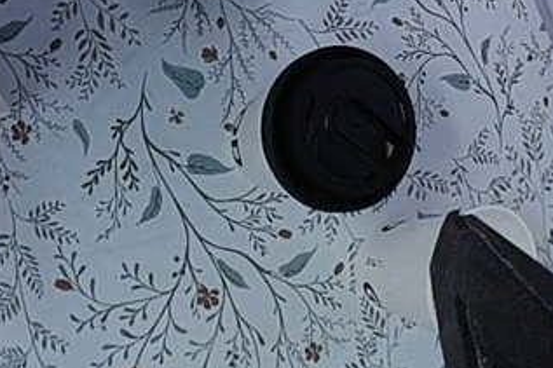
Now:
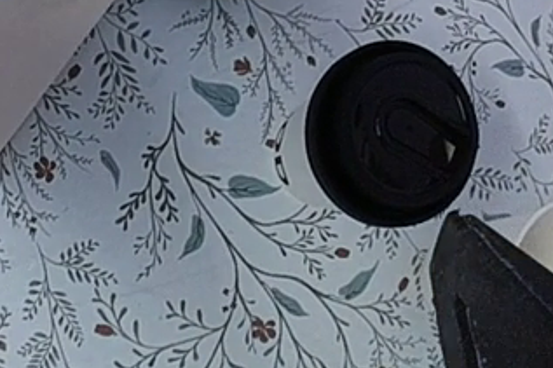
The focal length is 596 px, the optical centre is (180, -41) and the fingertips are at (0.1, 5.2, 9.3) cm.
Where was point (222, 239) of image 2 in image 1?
[177, 211]
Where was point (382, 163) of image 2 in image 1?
[328, 154]
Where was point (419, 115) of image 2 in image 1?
[364, 115]
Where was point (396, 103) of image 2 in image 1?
[345, 102]
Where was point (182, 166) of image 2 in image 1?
[146, 140]
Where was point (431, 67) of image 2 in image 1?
[379, 73]
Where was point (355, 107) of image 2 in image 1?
[308, 102]
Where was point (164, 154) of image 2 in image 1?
[131, 128]
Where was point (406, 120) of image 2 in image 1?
[352, 119]
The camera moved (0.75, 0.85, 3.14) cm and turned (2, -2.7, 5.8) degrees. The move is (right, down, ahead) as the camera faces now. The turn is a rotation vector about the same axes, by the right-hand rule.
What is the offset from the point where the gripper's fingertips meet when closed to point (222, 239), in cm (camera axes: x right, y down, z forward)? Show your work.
Match in image 1: (177, 211)
Lens distortion: too large to triangulate
Estimated depth: about 32.6 cm
Right of the camera: about 2.5 cm
Down from the camera: about 16.6 cm
Offset = (right, down, depth) - fingertips = (2.5, 16.6, 32.6) - (0.1, 5.2, 9.3) = (2.4, 11.4, 23.3) cm
Between the fingers? no
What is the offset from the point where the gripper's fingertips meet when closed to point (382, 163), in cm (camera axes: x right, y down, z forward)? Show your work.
Match in image 1: (328, 154)
Lens distortion: too large to triangulate
Estimated depth: about 23.7 cm
Right of the camera: about 8.7 cm
Down from the camera: about 8.8 cm
Offset = (right, down, depth) - fingertips = (8.7, 8.8, 23.7) - (0.1, 5.2, 9.3) = (8.6, 3.6, 14.4) cm
Between the fingers? no
